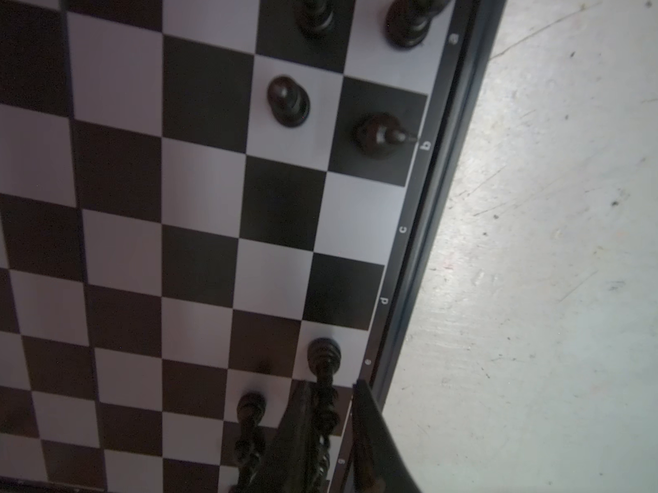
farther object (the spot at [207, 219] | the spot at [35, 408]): The spot at [35, 408].
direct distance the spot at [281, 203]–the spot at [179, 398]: 9 centimeters.
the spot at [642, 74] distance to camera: 10 centimeters.
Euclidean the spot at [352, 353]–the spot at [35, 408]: 14 centimeters.
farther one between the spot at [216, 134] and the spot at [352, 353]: The spot at [352, 353].
